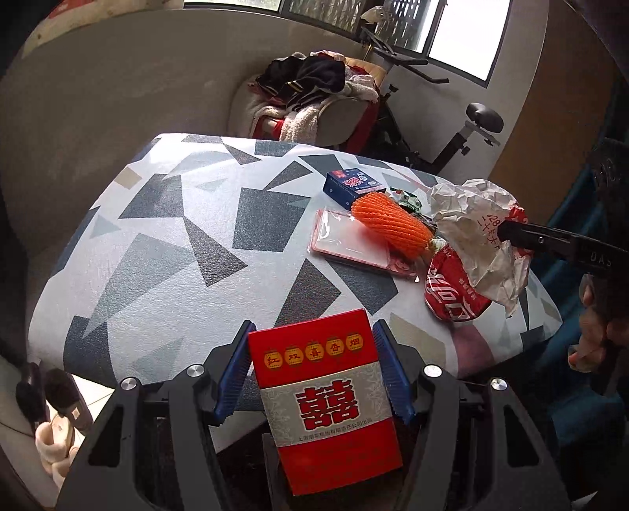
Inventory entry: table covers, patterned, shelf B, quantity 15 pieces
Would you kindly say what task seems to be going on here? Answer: A gripper seems to be picking up or moving a small box near a table with assorted items on it.
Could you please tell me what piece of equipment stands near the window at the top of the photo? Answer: An exercise bike
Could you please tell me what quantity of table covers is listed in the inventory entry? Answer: 15 pieces
For this image, determine the depth of the exercise bike at 471,125. (in cm) Answer: 84.0 cm
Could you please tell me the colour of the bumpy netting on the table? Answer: The bumpy netting is orange.
